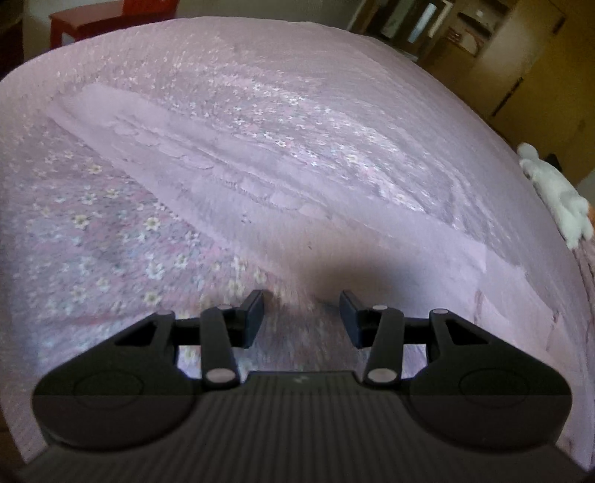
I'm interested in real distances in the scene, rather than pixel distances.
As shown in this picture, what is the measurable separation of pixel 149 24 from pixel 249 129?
0.372 m

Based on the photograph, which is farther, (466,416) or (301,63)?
(301,63)

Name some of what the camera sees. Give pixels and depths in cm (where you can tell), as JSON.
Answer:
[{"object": "pale pink garment", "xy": [231, 185], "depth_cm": 20.9}, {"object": "white stuffed toy", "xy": [558, 193]}, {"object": "red chair", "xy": [93, 18]}, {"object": "flowered bedspread", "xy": [93, 237], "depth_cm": 13.9}]

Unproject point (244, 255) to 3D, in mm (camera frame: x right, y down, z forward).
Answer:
(-38, 16, 180)

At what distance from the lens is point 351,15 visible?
2340 mm

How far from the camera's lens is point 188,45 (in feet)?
1.078

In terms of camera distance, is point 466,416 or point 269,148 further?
point 269,148

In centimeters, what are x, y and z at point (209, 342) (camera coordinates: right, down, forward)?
(-2.8, 3.4, 7.5)

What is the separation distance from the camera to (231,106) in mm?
273

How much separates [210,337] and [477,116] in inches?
57.42

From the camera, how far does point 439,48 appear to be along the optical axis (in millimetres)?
2096

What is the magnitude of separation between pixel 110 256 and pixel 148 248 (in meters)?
0.027

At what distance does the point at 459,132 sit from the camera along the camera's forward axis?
62.7cm

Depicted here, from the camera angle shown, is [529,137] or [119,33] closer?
[119,33]

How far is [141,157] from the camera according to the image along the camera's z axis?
0.187 meters

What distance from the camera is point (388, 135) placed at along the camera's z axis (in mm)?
375

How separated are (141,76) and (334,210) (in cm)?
27.0

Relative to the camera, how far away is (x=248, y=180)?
22.0cm
